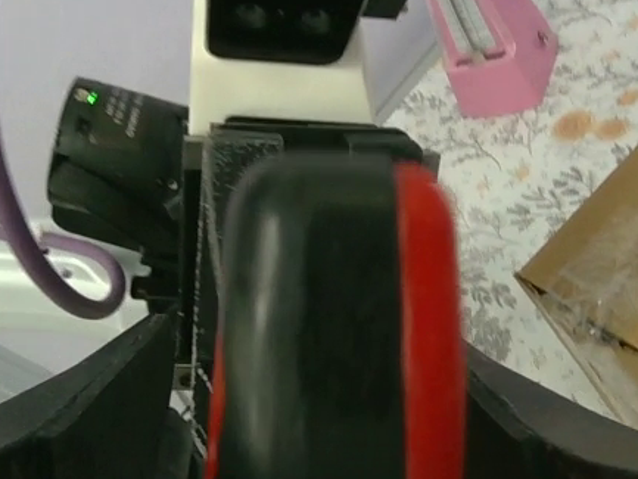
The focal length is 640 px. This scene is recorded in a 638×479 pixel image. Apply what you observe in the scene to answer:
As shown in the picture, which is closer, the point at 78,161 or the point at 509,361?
the point at 78,161

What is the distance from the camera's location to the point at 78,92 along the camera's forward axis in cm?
25.3

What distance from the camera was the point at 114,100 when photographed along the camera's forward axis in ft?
0.84

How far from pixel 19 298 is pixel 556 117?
542 millimetres

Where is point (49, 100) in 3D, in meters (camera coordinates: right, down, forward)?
(-0.297, -0.152, 0.687)

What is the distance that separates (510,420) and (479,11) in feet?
2.04

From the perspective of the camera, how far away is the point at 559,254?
350 mm

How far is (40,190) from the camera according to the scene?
2.343ft

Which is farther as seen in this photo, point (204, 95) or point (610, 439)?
point (204, 95)

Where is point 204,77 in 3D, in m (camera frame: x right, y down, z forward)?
(-0.036, -0.050, 0.197)

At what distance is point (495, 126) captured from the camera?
2.306 feet

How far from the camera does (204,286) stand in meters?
0.18

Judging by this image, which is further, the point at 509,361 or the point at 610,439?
the point at 509,361

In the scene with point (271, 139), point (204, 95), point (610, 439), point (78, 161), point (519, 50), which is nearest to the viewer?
point (610, 439)

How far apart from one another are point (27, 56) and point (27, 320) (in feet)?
1.41

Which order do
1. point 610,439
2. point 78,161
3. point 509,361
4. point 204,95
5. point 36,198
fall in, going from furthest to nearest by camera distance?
point 36,198, point 509,361, point 78,161, point 204,95, point 610,439

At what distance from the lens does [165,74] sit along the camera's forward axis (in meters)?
0.75

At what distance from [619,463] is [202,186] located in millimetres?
130

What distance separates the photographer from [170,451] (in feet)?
1.76

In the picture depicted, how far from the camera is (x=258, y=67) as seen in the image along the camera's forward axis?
0.20m

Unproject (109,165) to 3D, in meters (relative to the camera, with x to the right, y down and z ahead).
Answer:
(-0.084, -0.029, 0.252)

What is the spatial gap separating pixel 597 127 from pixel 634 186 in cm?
30.0

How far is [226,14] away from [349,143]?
0.164 ft
